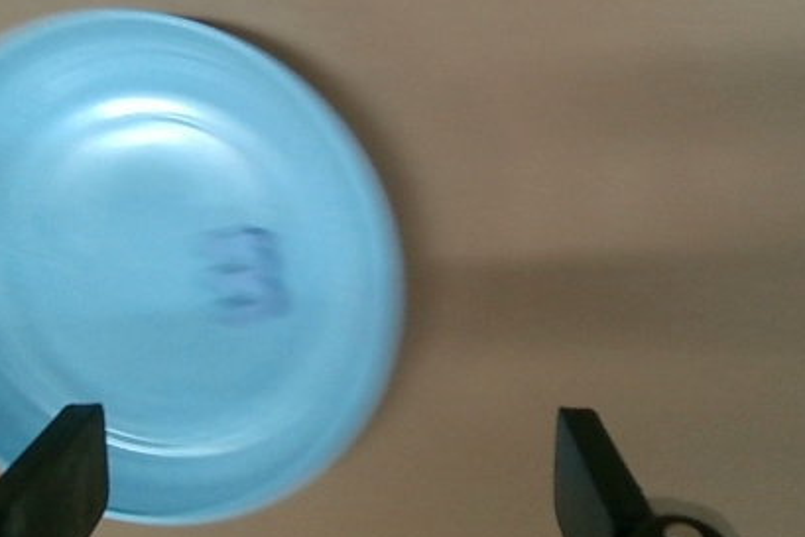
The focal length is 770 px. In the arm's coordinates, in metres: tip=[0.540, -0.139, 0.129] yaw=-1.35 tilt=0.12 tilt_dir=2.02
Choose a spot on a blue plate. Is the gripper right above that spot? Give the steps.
Blue plate: at (138, 223)
Spot straight below the gripper: (384, 301)
Error right in the picture ≈ -0.099 m
Error up in the picture ≈ 0.023 m
Picture right, in the arm's axes = (cos(yaw), sin(yaw)) = (cos(-1.35), sin(-1.35)) = (0.219, -0.976)
Picture up, in the arm's axes = (-sin(yaw), cos(yaw)) = (0.976, 0.219)
Move = error right * picture right + error up * picture up = -0.099 * (0.219, -0.976) + 0.023 * (0.976, 0.219) = (0.001, 0.102) m
Goal = tip + move = (0.540, -0.139) + (0.001, 0.102) = (0.541, -0.037) m
Distance to move = sqrt(0.001^2 + 0.102^2) = 0.102 m
Lined up (within 0.02 m)? 0.102 >= 0.02, so no
